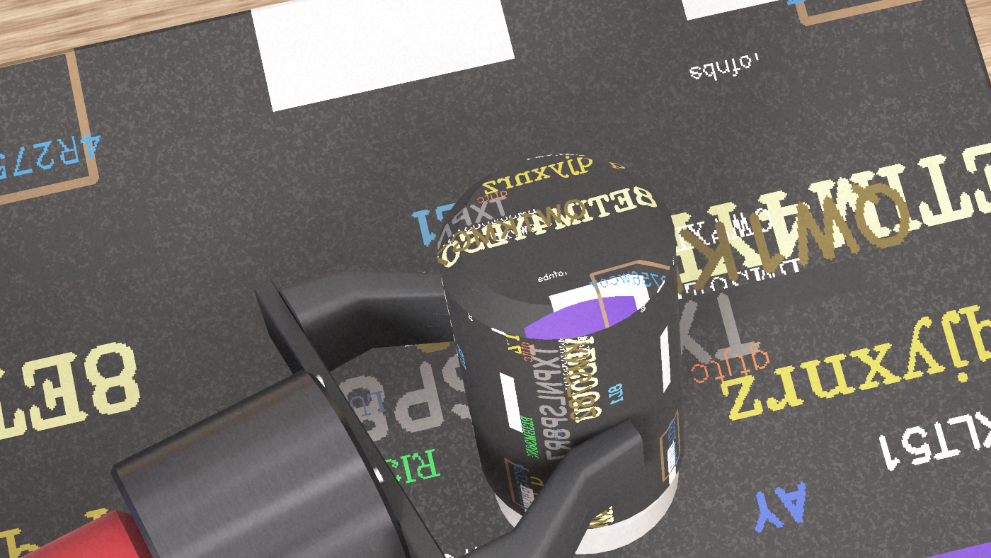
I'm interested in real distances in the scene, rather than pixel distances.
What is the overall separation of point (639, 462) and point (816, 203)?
0.18 meters

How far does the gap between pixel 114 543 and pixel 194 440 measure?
0.106 feet

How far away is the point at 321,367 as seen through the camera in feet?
1.65

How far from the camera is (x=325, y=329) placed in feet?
1.69

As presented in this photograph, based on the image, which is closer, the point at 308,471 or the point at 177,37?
the point at 308,471

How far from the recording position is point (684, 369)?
61.7 cm

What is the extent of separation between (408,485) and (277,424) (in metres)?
0.15

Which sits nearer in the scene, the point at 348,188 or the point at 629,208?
the point at 629,208

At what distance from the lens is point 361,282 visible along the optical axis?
20.32 inches

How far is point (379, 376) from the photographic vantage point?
2.018 ft

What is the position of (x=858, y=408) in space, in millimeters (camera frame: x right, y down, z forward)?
(120, 43, 614)

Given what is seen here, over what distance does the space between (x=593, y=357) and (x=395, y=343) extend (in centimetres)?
9.1

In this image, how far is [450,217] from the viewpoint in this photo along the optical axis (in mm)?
473

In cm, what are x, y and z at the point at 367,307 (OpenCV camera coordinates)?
(-3.6, 0.8, 51.7)

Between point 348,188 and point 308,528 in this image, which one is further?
point 348,188

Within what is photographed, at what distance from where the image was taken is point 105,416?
61.1 cm

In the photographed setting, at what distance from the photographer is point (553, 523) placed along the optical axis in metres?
0.46
